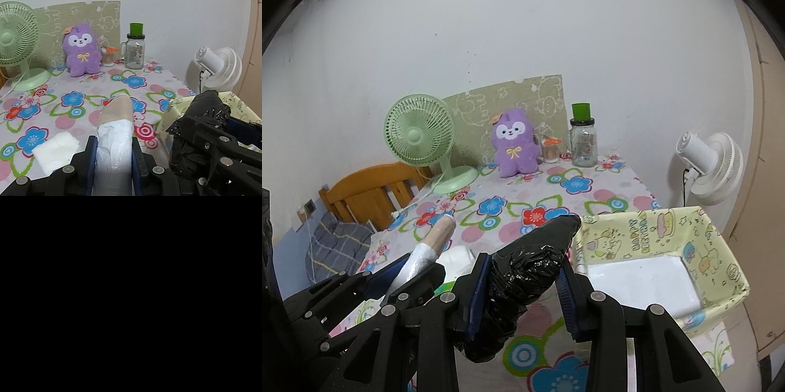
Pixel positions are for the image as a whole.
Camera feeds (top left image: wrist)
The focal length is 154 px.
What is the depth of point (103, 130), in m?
0.120
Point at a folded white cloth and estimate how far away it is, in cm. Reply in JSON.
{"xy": [57, 151], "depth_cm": 27.0}
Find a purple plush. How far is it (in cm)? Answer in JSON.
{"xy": [81, 51], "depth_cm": 55.1}
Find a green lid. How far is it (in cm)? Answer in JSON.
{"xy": [136, 30], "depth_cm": 54.1}
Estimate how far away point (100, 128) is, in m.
0.123
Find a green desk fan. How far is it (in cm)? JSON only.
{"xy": [10, 39], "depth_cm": 35.6}
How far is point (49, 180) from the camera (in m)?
0.066
